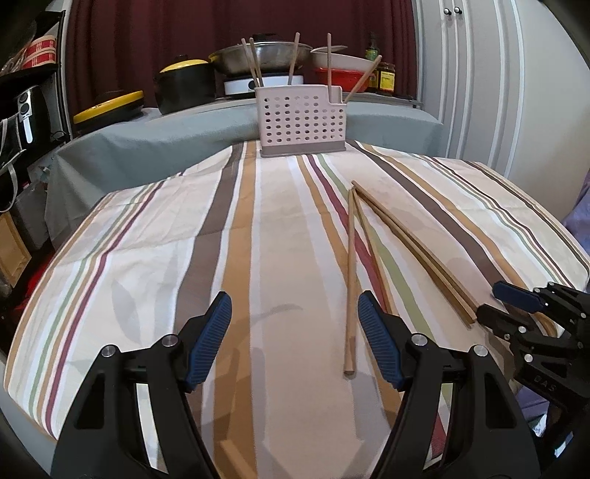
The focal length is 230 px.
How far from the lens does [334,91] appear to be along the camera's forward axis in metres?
0.419

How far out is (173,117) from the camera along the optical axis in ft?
1.681

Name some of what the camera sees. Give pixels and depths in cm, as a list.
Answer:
- white perforated utensil holder [302, 120]: 40.3 cm
- striped tablecloth [240, 240]: 23.0 cm
- grey-covered counter [147, 140]: 47.0 cm
- burner [240, 86]: 52.4 cm

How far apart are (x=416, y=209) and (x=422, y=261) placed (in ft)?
0.349

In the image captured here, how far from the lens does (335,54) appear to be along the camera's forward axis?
506 millimetres

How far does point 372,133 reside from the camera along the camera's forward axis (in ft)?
1.860

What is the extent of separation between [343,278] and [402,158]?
1.254 ft

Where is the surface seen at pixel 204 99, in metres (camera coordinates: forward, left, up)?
(0.583, 0.292, 0.443)

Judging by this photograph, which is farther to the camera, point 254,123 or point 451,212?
point 254,123

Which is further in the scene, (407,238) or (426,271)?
(407,238)

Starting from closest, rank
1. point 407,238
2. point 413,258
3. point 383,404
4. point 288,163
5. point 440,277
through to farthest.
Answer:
point 383,404, point 440,277, point 413,258, point 407,238, point 288,163

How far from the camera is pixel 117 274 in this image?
0.614 feet

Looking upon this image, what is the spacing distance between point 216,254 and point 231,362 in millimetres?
112

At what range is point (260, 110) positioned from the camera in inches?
15.00

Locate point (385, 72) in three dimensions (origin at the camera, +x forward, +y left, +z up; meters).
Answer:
(0.577, -0.308, 0.567)

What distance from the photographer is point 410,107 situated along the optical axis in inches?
24.08

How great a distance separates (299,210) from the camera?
274mm

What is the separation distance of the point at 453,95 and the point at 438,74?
0.144 m
